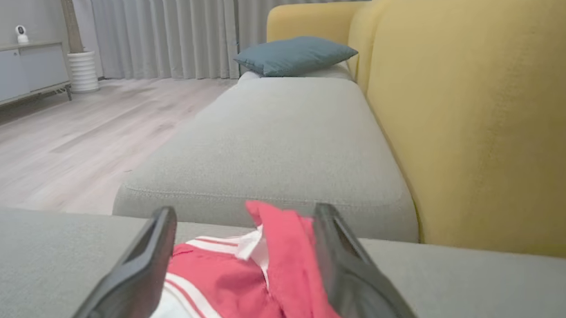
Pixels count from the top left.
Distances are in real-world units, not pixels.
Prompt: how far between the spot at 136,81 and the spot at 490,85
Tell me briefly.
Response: It comes to 383 centimetres.

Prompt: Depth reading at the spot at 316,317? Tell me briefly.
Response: The depth is 23 centimetres.

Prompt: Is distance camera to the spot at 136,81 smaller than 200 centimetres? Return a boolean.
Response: False

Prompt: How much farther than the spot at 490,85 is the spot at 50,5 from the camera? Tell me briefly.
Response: 255 centimetres farther.

